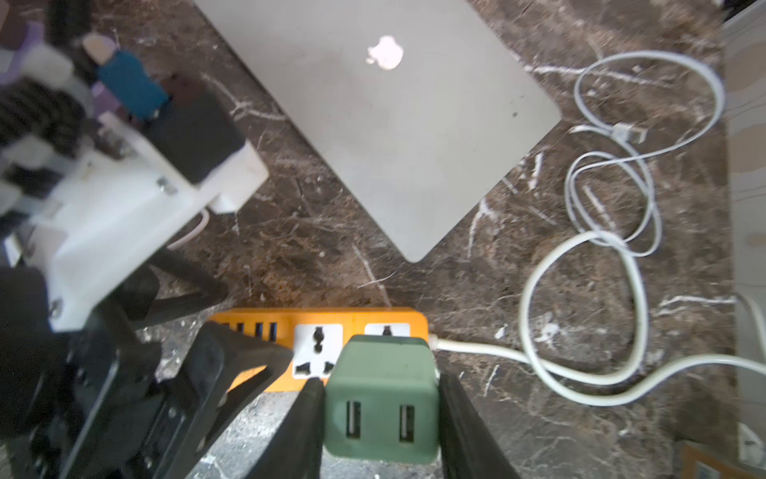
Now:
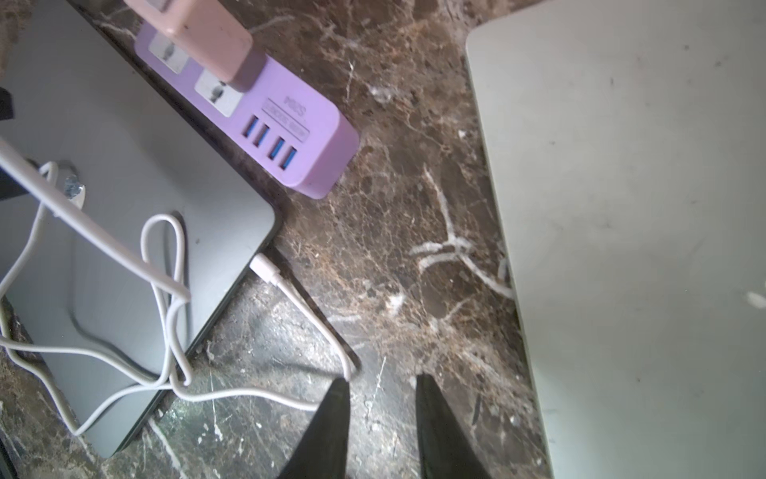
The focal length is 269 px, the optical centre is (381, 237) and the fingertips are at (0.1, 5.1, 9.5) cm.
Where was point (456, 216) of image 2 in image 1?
[235, 91]
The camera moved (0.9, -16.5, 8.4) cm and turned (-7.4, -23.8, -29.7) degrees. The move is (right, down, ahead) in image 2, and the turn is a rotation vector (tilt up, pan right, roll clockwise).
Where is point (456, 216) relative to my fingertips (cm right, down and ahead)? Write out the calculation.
Same point in image 1: (235, 91)
Lens distortion: small
Without the rotation = (235, 91) rotated by (7.4, 23.8, 29.7) degrees = (446, 29)
Disparity in y = 29 - 216 = -187 px
Pixels from centre = 29 - 237 = -208 px
Depth = (focal length * move down - pixels from centre * move ahead) / disparity = (269 * (-16.5) - (-208) * 8.4) / (-187) = (-4438.5 - (-1747.2)) / (-187) = -2691.3 / (-187) = 14.4 cm
Right of the camera = (x - centre x) * depth / focal length = (456 - 381) * 14.4 / 269 = 4.0 cm
Down from the camera = (y - centre y) * depth / focal length = (216 - 237) * 14.4 / 269 = -1.1 cm
From the fingertips = (right, down, depth) - fingertips = (4.0, -1.1, 14.4) - (0.1, 5.1, 9.5) = (3.9, -6.2, 4.9) cm
If I closed now, would that point be between the fingertips? no
